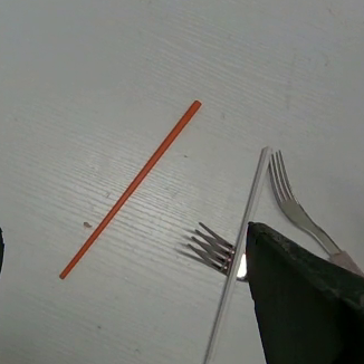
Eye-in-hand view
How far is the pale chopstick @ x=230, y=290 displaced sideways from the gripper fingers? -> Right by 8 centimetres
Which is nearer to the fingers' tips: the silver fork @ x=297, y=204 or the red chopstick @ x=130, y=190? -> The red chopstick
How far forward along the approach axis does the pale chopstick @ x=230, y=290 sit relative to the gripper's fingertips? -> 8 centimetres
